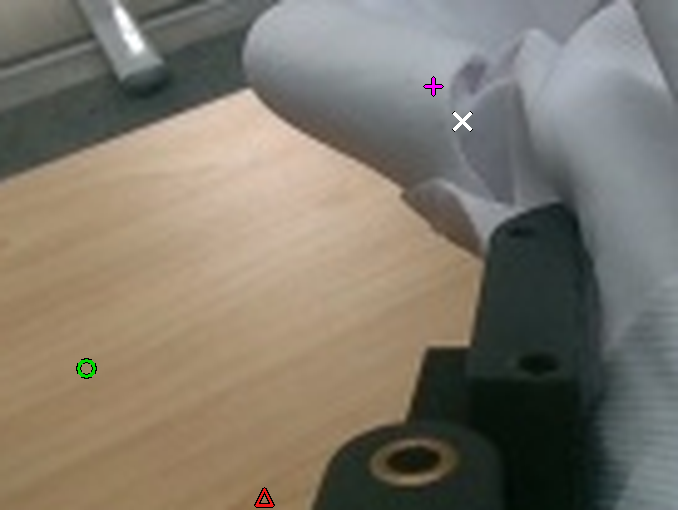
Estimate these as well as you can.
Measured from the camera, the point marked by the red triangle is 34.1 centimetres away.
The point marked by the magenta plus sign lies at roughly 13.9 centimetres from the camera.
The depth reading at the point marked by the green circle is 39.7 centimetres.
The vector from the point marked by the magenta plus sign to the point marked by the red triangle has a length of 22.6 centimetres.
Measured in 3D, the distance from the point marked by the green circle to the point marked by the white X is 28.6 centimetres.
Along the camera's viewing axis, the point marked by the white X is 13.4 centimetres out.
